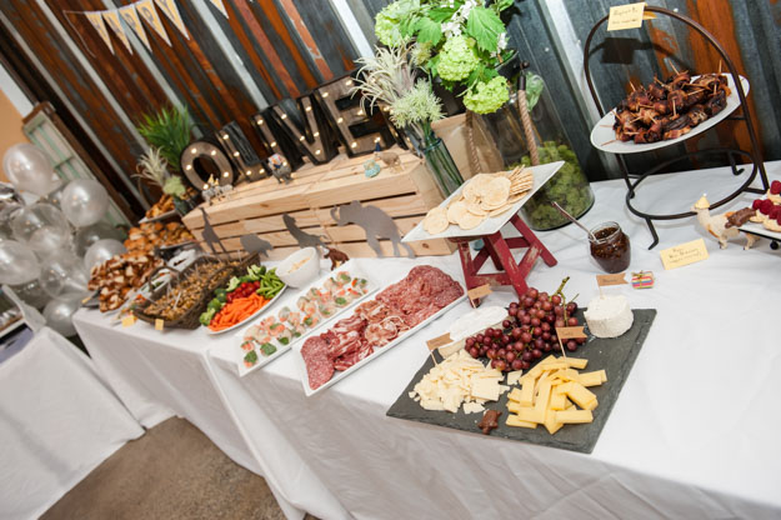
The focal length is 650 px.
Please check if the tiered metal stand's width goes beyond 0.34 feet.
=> yes
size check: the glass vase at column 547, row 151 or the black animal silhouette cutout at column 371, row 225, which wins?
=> the glass vase
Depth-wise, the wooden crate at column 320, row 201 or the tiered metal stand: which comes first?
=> The tiered metal stand is closer.
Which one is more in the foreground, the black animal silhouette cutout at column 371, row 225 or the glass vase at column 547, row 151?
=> The glass vase.
